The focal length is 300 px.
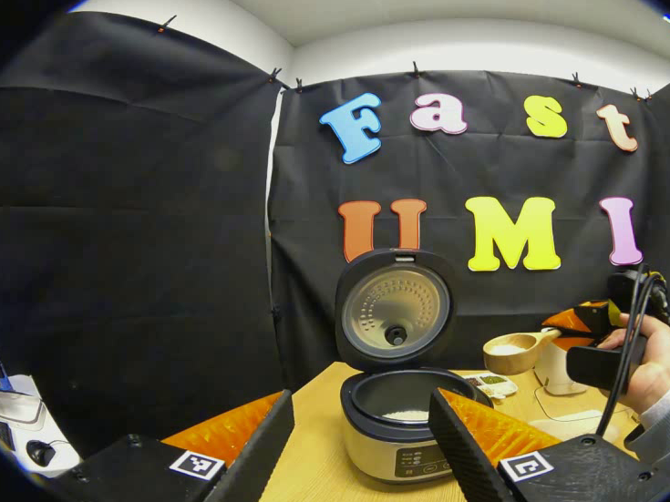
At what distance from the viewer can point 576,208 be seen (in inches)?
30.63

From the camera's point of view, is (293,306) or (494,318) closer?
(494,318)

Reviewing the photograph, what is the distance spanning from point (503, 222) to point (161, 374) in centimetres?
127.6

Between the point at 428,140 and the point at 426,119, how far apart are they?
0.111 meters

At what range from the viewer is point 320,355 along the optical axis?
3.396 ft

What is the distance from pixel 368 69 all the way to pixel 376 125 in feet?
1.397

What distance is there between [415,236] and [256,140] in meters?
0.757

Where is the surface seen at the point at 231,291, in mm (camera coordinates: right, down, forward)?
(-364, 152, 958)

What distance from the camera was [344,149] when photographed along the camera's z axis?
1.101 m

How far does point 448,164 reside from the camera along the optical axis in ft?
3.184

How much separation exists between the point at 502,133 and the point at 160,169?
3.997 feet

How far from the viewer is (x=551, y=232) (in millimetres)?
817

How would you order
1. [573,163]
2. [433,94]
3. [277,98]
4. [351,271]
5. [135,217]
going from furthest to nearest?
[277,98] → [433,94] → [573,163] → [135,217] → [351,271]

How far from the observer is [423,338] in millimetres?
485

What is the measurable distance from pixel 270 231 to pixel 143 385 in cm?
77.9

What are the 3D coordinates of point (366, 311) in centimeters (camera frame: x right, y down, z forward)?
(5.3, 11.5, 47.6)

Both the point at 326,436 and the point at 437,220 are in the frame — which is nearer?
the point at 326,436

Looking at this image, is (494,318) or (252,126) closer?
(494,318)

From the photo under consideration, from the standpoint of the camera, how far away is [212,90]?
89.5 centimetres

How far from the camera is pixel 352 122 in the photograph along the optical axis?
43.14 inches

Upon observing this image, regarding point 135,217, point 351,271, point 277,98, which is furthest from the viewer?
point 277,98

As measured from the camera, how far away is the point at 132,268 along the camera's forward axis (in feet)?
2.304

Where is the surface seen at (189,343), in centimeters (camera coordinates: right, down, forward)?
(-47.9, 32.1, 80.9)
